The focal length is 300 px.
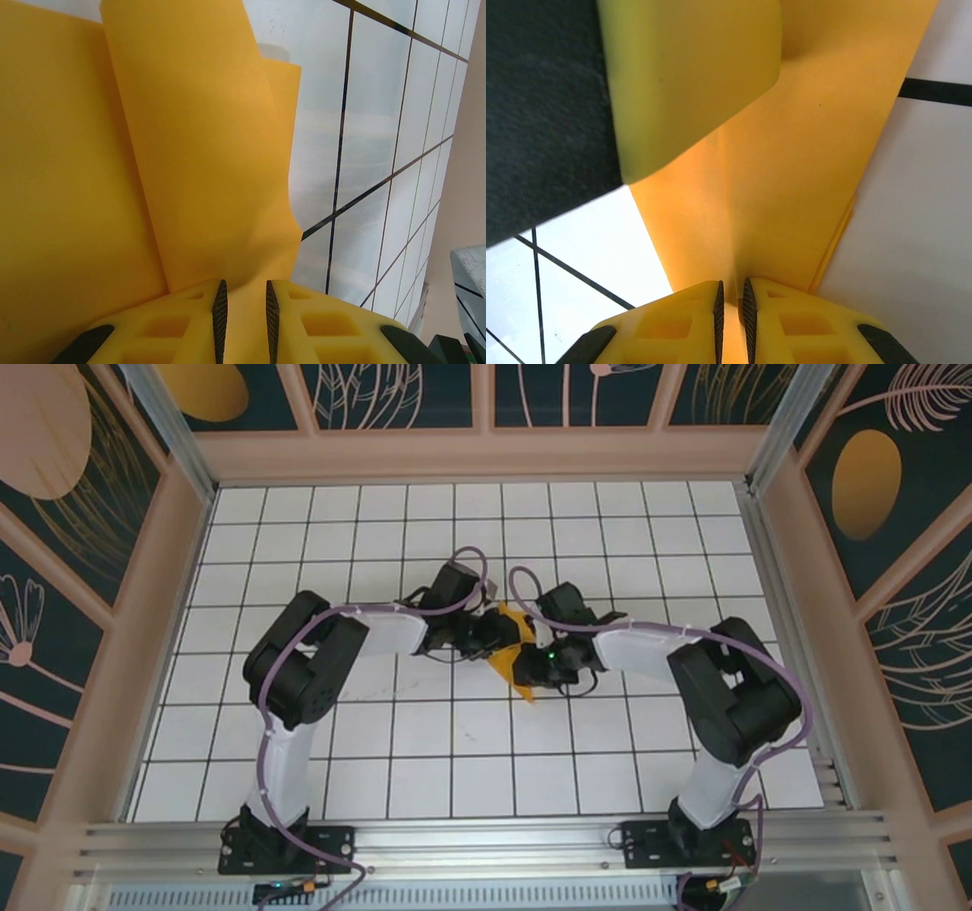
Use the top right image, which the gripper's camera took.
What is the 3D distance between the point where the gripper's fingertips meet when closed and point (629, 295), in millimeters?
56

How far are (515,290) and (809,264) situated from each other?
18.5cm

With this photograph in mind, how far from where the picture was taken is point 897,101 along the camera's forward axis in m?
0.064

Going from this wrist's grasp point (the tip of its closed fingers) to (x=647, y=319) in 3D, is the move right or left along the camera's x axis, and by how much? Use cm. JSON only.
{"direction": "left", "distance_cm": 2.1}

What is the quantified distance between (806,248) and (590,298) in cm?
11.2

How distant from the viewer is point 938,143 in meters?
0.062

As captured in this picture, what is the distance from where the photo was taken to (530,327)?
180 mm

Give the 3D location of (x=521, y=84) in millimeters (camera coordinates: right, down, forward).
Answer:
(-20, -10, 29)

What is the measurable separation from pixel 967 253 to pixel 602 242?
122mm

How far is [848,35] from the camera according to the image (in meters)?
0.063

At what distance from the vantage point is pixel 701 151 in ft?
0.286

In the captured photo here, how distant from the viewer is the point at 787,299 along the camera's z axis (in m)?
0.074

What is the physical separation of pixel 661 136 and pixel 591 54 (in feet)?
0.036

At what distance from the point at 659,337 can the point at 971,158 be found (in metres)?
0.079

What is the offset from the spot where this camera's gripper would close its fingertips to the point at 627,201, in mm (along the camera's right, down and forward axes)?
(-40, -28, 20)

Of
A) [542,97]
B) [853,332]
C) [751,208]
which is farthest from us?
[751,208]

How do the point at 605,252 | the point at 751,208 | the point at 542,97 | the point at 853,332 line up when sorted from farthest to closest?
the point at 605,252
the point at 751,208
the point at 853,332
the point at 542,97

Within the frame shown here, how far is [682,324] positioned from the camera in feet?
0.229

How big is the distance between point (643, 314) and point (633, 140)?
5.1 cm

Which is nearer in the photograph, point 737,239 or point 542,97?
point 542,97

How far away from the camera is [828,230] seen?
0.076 metres

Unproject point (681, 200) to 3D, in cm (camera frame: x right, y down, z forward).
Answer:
(-1.5, 0.5, 9.5)

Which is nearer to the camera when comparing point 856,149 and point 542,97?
point 542,97

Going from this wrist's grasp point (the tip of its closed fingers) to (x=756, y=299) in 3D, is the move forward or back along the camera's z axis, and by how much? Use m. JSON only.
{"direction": "back", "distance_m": 0.018}

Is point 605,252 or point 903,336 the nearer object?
point 903,336

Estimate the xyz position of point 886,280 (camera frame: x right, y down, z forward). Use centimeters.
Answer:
(3.9, 2.4, 7.4)

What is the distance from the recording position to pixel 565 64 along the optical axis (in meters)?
0.029
